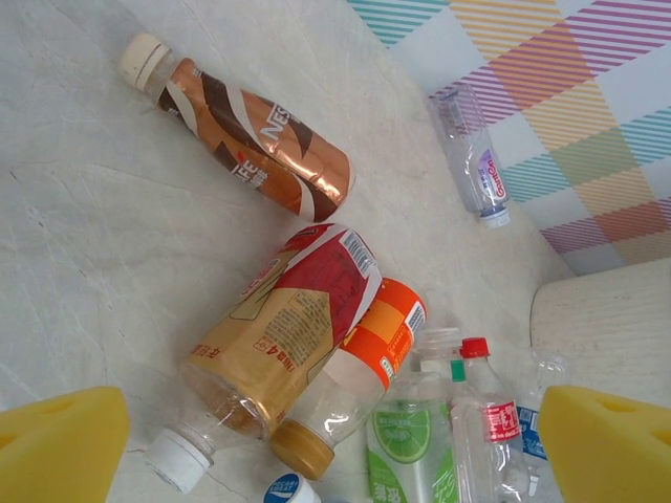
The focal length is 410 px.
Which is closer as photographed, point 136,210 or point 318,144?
point 136,210

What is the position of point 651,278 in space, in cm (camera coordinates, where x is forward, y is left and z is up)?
(52.8, -41.8, -3.3)

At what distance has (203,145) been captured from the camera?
29.2 cm

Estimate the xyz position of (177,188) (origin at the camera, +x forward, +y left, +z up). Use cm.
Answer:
(27.2, 10.0, 4.3)

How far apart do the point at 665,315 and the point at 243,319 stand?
512 mm

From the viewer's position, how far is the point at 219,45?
321mm

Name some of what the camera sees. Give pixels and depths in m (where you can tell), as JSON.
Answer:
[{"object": "orange-labelled bottle", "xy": [368, 351], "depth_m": 0.283}, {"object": "amber bottle", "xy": [288, 325], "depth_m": 0.232}, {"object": "green-labelled bottle", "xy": [404, 451], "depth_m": 0.300}, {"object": "clear bottle", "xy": [474, 157]}, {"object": "brown bottle", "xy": [252, 136], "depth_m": 0.260}]

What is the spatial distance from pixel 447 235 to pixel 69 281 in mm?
397

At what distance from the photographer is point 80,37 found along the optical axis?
0.815 ft

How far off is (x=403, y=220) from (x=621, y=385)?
347 mm

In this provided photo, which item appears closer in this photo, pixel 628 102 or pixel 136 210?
pixel 136 210

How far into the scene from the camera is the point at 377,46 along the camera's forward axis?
480 millimetres

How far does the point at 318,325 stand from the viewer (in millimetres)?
243

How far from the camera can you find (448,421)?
1.064ft

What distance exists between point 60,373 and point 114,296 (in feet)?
0.15

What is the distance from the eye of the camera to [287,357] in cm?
22.5

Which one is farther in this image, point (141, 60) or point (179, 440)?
point (141, 60)

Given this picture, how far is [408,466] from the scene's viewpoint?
0.30 metres
